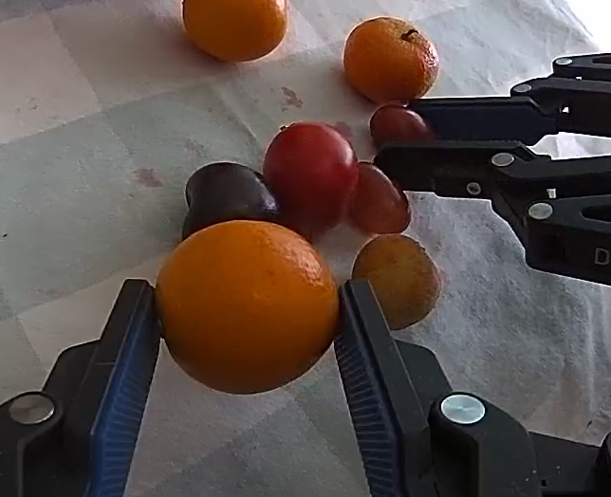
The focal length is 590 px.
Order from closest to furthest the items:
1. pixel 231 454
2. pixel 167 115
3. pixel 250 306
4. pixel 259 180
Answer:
pixel 250 306
pixel 231 454
pixel 259 180
pixel 167 115

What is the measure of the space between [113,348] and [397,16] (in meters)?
0.24

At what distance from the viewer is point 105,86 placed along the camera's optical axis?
0.18 m

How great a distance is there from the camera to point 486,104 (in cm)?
20.6

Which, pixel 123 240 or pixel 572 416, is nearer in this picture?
pixel 123 240

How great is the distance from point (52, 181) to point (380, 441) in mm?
122

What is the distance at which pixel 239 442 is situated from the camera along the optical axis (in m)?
0.14

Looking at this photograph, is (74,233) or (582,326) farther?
(582,326)

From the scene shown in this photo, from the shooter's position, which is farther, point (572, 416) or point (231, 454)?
point (572, 416)

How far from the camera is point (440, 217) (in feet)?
0.70

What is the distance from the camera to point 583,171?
0.15 m

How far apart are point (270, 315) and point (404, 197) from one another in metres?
0.10

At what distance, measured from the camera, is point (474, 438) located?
0.08 metres

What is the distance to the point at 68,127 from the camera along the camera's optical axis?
0.17 meters

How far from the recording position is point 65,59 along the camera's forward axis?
18.2 centimetres

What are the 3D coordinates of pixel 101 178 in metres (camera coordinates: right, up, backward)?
(-0.060, 0.020, -0.166)

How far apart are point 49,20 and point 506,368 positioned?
7.98 inches

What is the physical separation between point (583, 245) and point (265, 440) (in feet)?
0.31

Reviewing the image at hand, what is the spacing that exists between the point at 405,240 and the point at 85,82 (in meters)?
0.12

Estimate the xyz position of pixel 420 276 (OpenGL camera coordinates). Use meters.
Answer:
(0.033, -0.009, -0.166)

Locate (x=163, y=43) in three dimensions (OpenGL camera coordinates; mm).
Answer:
(-52, 76, -203)

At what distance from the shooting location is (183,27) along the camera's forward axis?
0.21m

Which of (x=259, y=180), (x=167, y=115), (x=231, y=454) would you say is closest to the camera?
(x=231, y=454)
